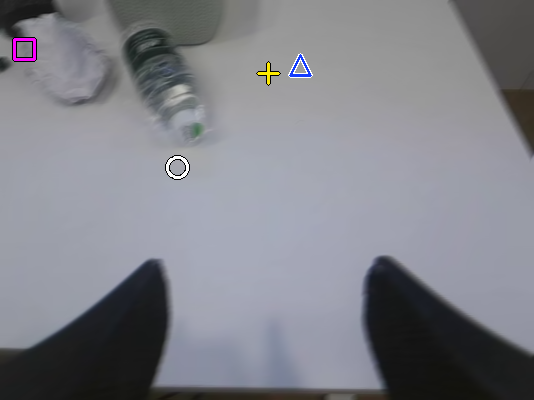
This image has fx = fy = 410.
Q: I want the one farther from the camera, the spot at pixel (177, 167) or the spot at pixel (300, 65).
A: The spot at pixel (300, 65)
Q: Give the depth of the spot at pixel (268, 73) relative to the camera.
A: About 51.9 centimetres
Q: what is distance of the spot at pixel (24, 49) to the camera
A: About 54.6 centimetres
